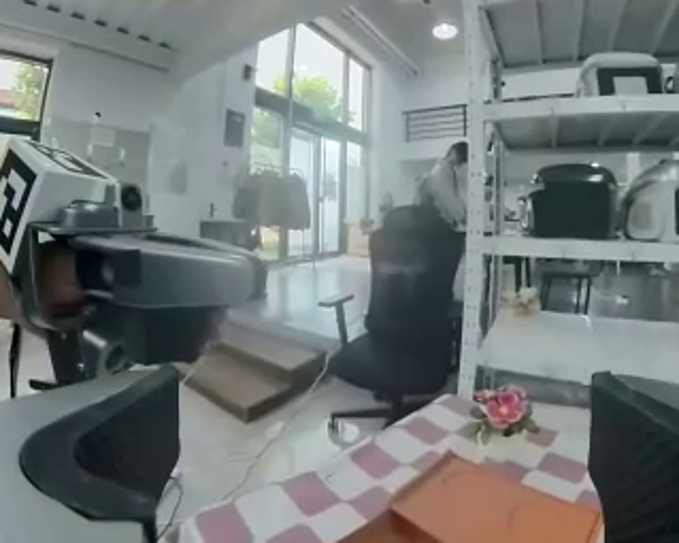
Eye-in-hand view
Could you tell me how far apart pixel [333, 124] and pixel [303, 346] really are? 4.52 meters
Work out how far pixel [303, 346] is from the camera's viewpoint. 2.26 meters
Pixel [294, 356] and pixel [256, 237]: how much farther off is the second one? 1.92 meters
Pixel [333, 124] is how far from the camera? 5.47 meters
